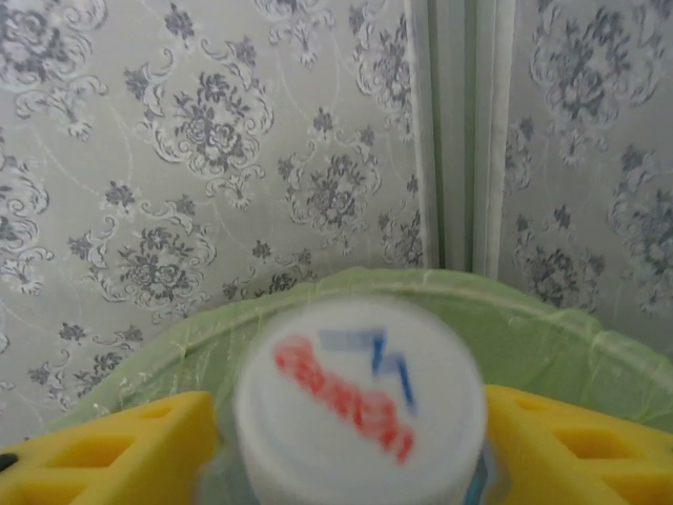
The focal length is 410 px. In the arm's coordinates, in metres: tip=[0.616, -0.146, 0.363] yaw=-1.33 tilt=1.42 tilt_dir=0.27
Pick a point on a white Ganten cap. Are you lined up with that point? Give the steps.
White Ganten cap: pixel (361, 400)
Going straight down, the gripper lands at: (342, 408)
Error right in the image ≈ 0.005 m
Error up in the image ≈ -0.002 m
Image right, in the arm's axes = (cos(yaw), sin(yaw)) = (cos(-1.33), sin(-1.33)) = (0.238, -0.971)
Image up, in the arm's axes = (-sin(yaw), cos(yaw)) = (0.971, 0.238)
Move = error right * image right + error up * image up = 0.005 * (0.238, -0.971) + (-0.002) * (0.971, 0.238) = (-0.001, -0.005) m
Target = tip + move = (0.616, -0.146) + (-0.001, -0.005) = (0.615, -0.151) m
Distance to move = sqrt((-0.001)^2 + (-0.005)^2) = 0.005 m
Lined up (within 0.02 m)? 0.005 < 0.02, so yes
